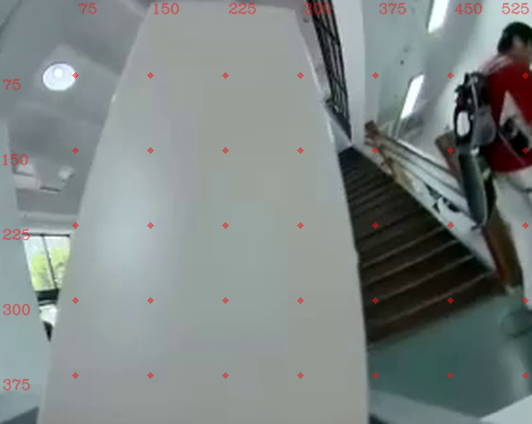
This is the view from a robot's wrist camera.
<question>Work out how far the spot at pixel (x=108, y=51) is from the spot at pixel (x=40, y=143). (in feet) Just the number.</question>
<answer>9.7</answer>
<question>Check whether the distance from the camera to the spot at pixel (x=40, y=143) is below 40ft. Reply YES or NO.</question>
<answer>YES</answer>
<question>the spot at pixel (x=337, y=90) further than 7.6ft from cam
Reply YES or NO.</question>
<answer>YES</answer>
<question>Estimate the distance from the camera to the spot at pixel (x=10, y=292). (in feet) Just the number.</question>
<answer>3.0</answer>
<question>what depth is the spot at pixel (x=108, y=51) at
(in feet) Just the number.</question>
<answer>17.0</answer>
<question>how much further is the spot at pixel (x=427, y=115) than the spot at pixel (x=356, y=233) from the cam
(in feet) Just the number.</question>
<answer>4.7</answer>
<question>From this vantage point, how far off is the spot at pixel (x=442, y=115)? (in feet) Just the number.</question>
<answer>15.2</answer>
